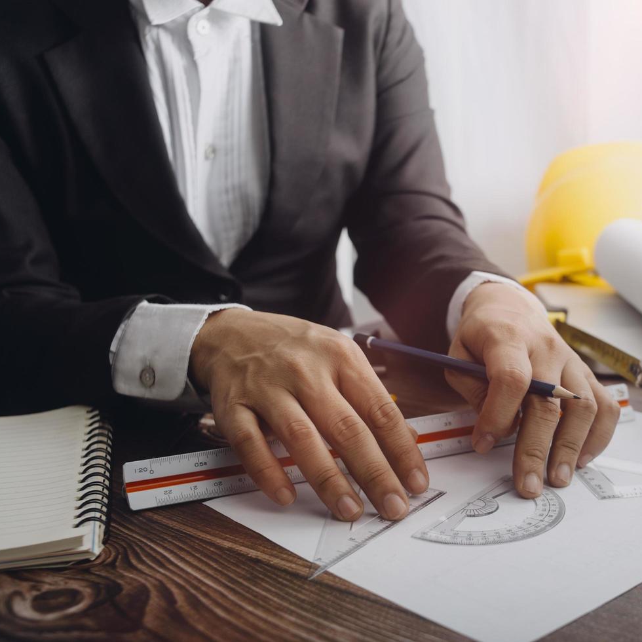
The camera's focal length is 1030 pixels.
What does the black pencil near <454, 365> measure across (mm)? Number only. 7
Tell me how far into the scene the yellow hard hat sits, measured from the camera. Use mm. Number only. 1073
